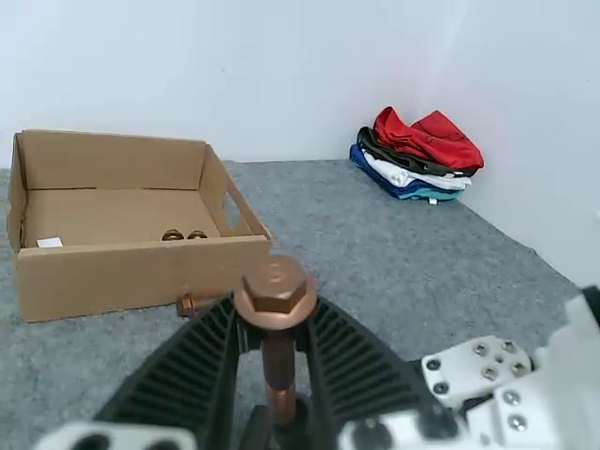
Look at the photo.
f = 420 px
Q: What's farther from the viewpoint: the point at (382, 313) or the point at (395, 371)?
A: The point at (382, 313)
Q: I'm wondering how far the point at (382, 313) is from the point at (152, 337). [centimeters] Round it.
A: 23 cm
Q: Next, the distance between the point at (395, 371) and the point at (149, 157). [centimeters] Round it.
A: 44 cm
Q: Tell me the distance from the viewpoint to the point at (152, 337). [centimeters] Round it.
A: 33 cm
Q: From the camera's point of view, is the point at (460, 306) more than 70 cm away? (yes/no)
A: No
Q: Determine the distance from the point at (360, 286) to the point at (228, 84). [centimeters] Round it.
A: 31 cm
Q: camera to the point at (228, 84) distance pls
[centimeters] Round it.
A: 56 cm
Q: does the point at (149, 157) sit further than 20 cm away from the lens
(yes/no)
A: Yes
